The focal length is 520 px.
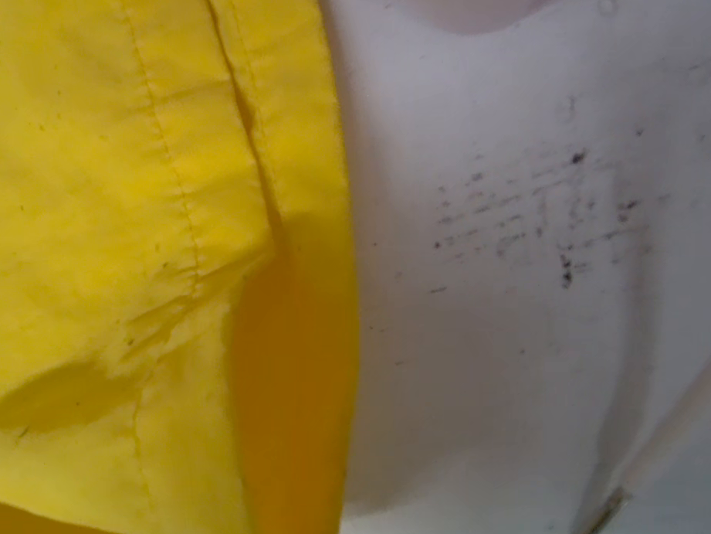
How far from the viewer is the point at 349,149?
138 millimetres

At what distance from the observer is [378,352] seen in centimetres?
13.3

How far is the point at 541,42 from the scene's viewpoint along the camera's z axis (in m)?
0.13

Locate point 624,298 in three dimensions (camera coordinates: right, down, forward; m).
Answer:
(0.057, 0.007, 0.125)

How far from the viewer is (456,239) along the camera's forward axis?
0.435 ft

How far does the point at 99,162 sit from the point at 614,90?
0.417 feet

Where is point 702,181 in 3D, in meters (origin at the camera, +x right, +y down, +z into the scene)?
(0.070, -0.016, 0.125)

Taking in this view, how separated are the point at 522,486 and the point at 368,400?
0.04 metres

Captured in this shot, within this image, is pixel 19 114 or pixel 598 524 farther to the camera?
pixel 19 114

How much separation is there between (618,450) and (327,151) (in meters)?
0.09

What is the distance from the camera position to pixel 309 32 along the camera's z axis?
13.8cm

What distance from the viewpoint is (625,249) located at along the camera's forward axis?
0.13 metres

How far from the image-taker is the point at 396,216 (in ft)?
0.44

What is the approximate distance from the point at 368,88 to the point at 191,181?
1.98 inches

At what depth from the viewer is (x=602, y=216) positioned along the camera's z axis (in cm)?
12.8

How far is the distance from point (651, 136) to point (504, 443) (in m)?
0.07

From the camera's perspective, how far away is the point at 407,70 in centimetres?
13.7

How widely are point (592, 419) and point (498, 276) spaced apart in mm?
36

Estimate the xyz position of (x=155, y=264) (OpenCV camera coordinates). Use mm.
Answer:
(-54, 0, 134)
